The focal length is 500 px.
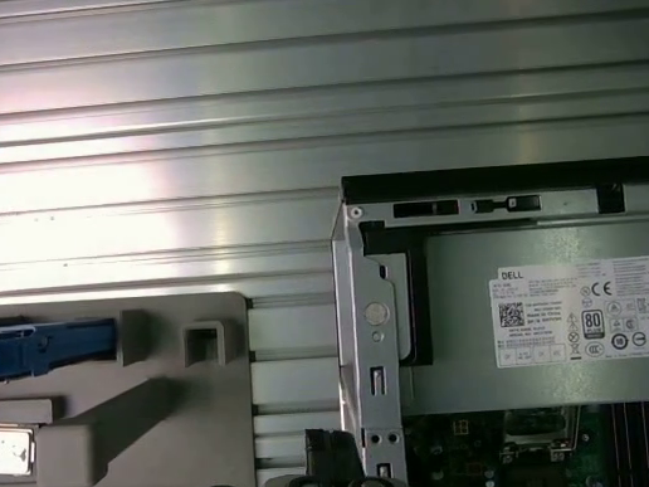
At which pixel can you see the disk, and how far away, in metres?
(34, 346), 0.232 metres

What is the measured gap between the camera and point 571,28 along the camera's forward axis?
0.392 m

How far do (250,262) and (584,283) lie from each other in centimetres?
22.9

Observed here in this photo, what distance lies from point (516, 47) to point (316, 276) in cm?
23.2

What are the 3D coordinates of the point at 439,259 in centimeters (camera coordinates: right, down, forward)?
(4.9, 0.7, 21.6)

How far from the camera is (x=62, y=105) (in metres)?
0.384

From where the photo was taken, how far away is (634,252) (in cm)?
21.8

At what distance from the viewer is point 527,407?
212 millimetres

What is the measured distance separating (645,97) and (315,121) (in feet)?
0.818

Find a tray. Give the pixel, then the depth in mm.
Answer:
(146, 458), 354 mm

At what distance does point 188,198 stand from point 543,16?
1.002ft

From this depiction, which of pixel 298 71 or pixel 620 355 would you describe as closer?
pixel 620 355

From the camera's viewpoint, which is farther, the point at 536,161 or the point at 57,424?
the point at 536,161

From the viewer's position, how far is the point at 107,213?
1.236 feet

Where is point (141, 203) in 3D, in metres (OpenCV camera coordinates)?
(-0.141, -0.031, 0.378)

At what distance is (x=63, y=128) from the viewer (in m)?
0.383

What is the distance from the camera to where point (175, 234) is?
37.6cm

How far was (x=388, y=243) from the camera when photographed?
0.206m

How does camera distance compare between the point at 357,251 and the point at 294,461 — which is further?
the point at 294,461
